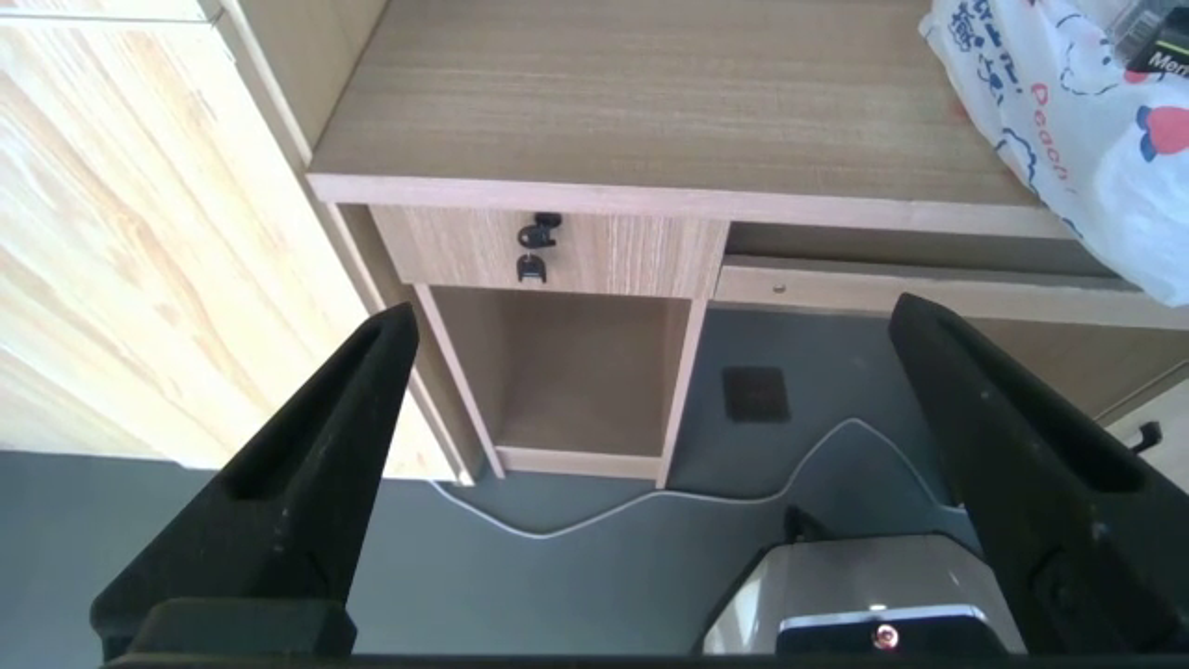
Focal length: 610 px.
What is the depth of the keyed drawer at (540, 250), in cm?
51.1
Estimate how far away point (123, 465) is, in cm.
104.2
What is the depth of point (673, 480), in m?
1.025
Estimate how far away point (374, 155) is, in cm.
44.0
